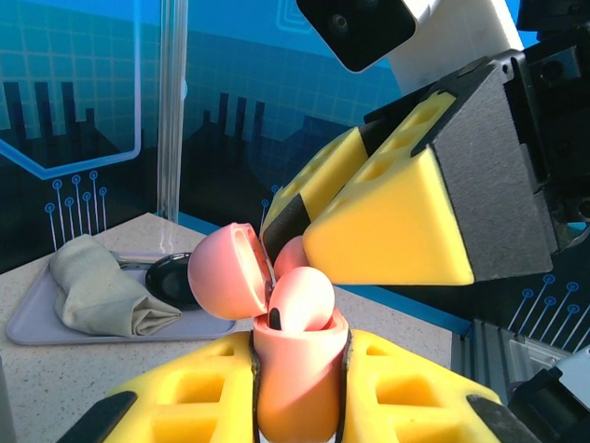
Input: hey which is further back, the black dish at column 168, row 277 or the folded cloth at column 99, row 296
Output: The black dish.
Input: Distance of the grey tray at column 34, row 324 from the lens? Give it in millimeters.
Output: Roughly 497 mm.
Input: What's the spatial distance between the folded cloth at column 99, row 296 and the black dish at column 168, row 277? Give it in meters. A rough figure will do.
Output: Roughly 0.11 m.
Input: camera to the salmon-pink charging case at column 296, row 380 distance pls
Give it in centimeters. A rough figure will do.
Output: Roughly 7 cm.
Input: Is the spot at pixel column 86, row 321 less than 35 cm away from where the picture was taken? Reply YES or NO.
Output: NO.
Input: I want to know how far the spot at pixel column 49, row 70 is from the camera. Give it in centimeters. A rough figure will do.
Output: Roughly 56 cm.
